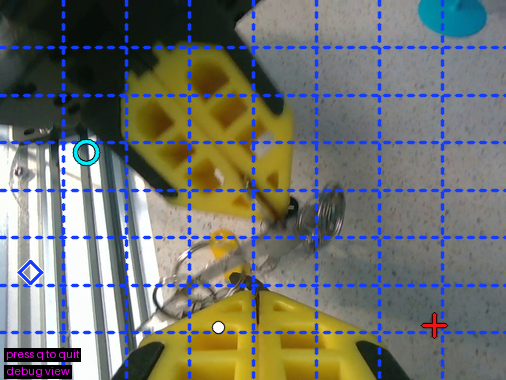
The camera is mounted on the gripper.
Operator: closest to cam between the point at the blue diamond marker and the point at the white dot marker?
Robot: the point at the white dot marker
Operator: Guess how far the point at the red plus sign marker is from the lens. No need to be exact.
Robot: around 24 cm
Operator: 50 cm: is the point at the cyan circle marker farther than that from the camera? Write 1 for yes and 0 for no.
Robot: 0
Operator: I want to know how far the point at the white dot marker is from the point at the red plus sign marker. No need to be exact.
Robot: around 23 cm
